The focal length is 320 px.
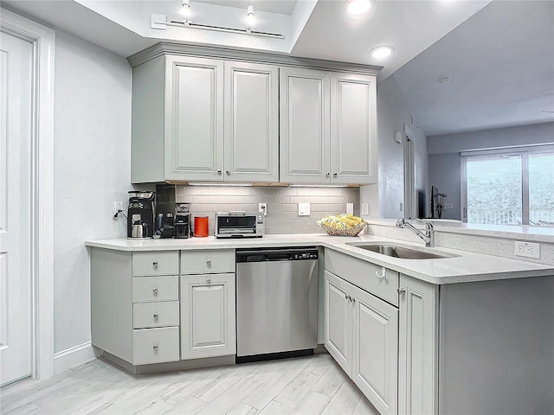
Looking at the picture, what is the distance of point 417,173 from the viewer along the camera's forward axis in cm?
411

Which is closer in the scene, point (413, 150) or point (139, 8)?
point (139, 8)

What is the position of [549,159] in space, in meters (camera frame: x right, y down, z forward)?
(3.25, -0.57, 3.79)

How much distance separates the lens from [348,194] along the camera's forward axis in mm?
3139

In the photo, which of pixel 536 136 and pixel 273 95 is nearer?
pixel 273 95

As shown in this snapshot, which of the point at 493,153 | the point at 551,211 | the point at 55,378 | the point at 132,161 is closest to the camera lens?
the point at 55,378

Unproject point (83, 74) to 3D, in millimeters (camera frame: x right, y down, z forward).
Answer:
(-1460, -1003, 2393)

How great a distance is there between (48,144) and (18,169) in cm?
24

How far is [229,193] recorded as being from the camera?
9.46 ft

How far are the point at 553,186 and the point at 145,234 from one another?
175 inches

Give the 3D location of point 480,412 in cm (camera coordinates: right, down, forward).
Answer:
(82, 83, 128)

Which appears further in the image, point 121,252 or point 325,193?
point 325,193

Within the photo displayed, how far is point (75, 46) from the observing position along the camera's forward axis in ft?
7.68

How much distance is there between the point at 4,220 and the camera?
79.9 inches

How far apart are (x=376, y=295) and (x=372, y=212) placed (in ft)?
4.92

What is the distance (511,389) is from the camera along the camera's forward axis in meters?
1.33

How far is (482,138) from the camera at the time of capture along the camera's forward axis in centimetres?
464

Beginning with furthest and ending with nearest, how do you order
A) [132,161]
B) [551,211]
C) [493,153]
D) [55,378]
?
[493,153], [551,211], [132,161], [55,378]

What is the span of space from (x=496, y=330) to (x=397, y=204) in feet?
7.53

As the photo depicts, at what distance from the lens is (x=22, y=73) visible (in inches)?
82.7

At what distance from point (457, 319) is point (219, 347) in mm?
1578

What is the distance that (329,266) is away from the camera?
230 cm

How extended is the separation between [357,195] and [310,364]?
1613 mm
